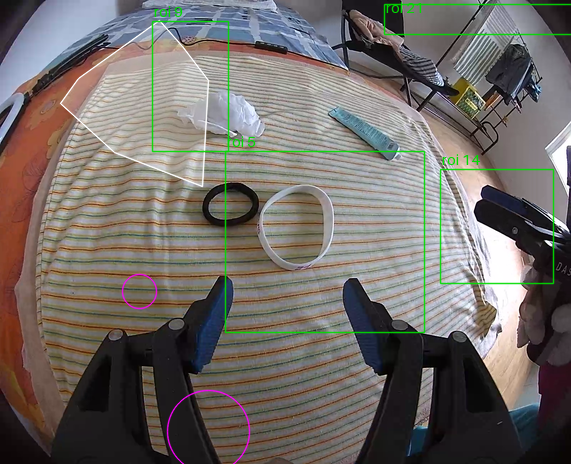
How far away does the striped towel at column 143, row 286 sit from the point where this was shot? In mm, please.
About 116 mm
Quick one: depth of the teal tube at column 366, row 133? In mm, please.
About 248 mm
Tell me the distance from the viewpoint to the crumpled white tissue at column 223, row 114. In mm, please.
About 158 mm
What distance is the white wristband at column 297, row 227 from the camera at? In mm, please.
About 170 mm
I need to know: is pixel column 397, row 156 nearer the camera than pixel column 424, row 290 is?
Nope
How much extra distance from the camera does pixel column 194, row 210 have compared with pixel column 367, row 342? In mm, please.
About 72 mm
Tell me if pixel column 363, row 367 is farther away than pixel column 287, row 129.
Nope
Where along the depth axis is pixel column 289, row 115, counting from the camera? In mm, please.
About 223 mm
